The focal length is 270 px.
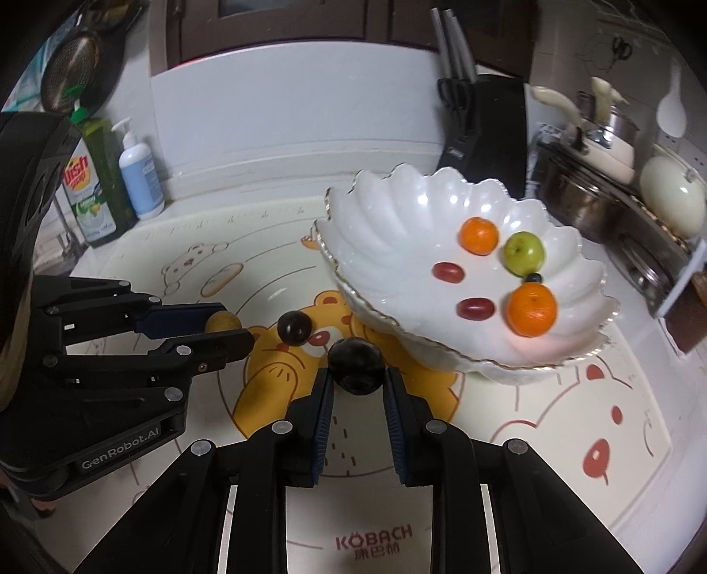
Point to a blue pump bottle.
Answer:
(138, 171)

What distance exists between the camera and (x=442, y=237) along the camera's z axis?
303 millimetres

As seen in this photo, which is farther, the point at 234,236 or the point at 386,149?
the point at 386,149

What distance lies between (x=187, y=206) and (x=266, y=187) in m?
0.143

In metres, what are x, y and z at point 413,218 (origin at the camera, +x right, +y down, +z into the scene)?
(0.067, -0.101, 0.309)

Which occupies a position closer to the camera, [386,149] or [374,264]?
[374,264]

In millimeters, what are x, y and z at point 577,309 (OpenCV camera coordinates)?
(209, 6, 197)

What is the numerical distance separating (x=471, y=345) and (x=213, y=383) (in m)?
0.201

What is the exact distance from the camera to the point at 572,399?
6.77 inches

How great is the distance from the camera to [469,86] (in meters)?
0.269

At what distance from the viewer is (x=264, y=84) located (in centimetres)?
30.7

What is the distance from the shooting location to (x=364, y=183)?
0.274 meters

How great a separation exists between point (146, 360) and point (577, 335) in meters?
0.279

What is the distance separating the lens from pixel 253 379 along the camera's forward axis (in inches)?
7.25

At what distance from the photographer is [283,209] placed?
353 mm

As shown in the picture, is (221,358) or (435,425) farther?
(221,358)

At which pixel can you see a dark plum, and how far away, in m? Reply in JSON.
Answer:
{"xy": [356, 364], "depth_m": 0.116}

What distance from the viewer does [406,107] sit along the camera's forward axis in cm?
38.2

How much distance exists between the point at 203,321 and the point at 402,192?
0.848ft
